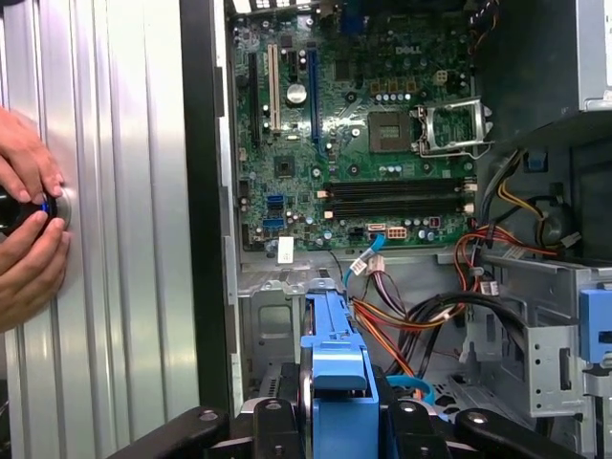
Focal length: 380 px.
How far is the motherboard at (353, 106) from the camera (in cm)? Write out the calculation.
Physical size ≈ 23.4 cm
Edges: (351, 18), (358, 246)
Apparent size = √((358 − 351)² + (246 − 18)²) = 228 px
Distance from the camera = focal length × physical size ÷ apparent size = 380 × 23.4 ÷ 228 = 39.0 cm
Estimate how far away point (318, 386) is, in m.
0.119
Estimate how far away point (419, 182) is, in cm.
38.8
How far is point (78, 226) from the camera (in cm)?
41.3
